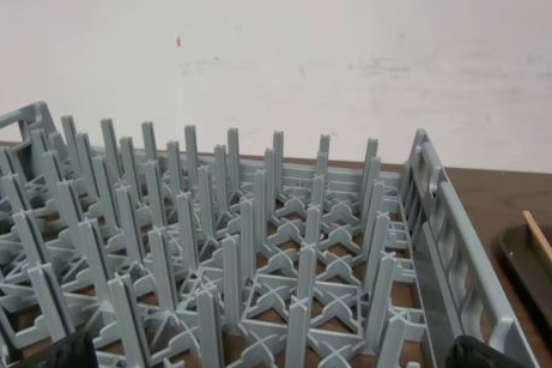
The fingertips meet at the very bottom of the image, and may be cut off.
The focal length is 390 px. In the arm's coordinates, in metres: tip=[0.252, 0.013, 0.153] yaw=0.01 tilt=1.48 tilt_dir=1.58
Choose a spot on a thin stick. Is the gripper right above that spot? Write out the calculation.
Thin stick: pixel (549, 257)
Going straight down, the gripper lands: below the picture
Offset right in the picture ≈ 0.273 m
Offset up in the picture ≈ 0.239 m
Picture right, in the arm's axes = (cos(yaw), sin(yaw)) = (cos(0.01), sin(0.01)) = (1.000, 0.010)
Picture up, in the arm's axes = (-sin(yaw), cos(yaw)) = (-0.010, 1.000)
Move = offset right × picture right + offset up × picture up = 0.273 × (1.000, 0.010) + 0.239 × (-0.010, 1.000) = (0.271, 0.242) m
New position = tip + move = (0.252, 0.013) + (0.271, 0.242) = (0.523, 0.255) m
Length of the move = √(0.271² + 0.242²) = 0.363 m
Lined up (within 0.02 m)? 0.363 ≥ 0.02, so no
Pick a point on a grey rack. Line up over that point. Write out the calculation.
Grey rack: pixel (67, 191)
Going straight down, the gripper lands: below the picture
Offset right in the picture ≈ -0.171 m
Offset up in the picture ≈ 0.225 m
Picture right, in the arm's axes = (cos(yaw), sin(yaw)) = (cos(0.01), sin(0.01)) = (1.000, 0.010)
Picture up, in the arm's axes = (-sin(yaw), cos(yaw)) = (-0.010, 1.000)
Move = offset right × picture right + offset up × picture up = -0.171 × (1.000, 0.010) + 0.225 × (-0.010, 1.000) = (-0.173, 0.223) m
New position = tip + move = (0.252, 0.013) + (-0.173, 0.223) = (0.079, 0.236) m
Length of the move = √((-0.173)² + 0.223²) = 0.282 m
Lined up to begin with (within 0.02 m)? 0.282 ≥ 0.02, so no
